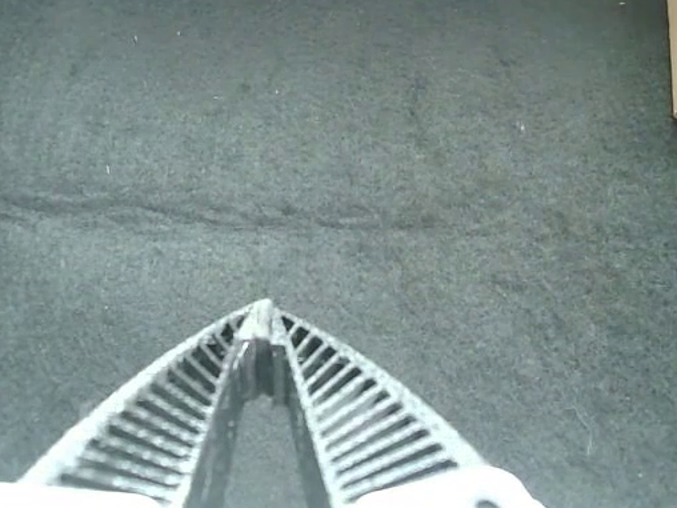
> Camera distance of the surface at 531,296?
25.7 centimeters
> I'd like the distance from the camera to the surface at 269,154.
28.3 centimeters
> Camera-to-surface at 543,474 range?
22.6 centimeters
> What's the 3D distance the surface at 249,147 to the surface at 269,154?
1.0 centimeters
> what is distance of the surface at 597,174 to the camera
28.9 centimeters
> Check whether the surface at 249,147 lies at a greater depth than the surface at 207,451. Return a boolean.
true
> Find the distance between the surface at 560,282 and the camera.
26.1 centimeters
